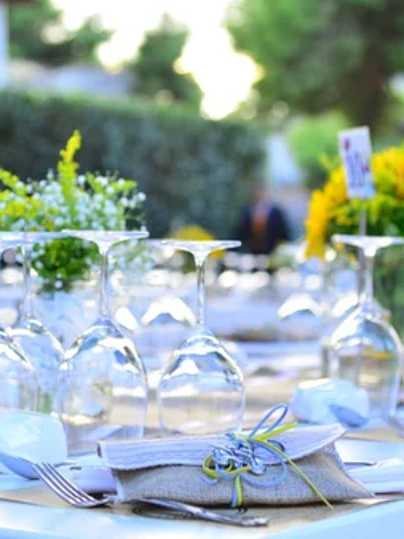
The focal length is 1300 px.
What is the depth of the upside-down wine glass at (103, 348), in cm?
197.9
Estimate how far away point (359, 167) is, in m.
2.871
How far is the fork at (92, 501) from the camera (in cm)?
158.8
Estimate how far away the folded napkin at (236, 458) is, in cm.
159.6
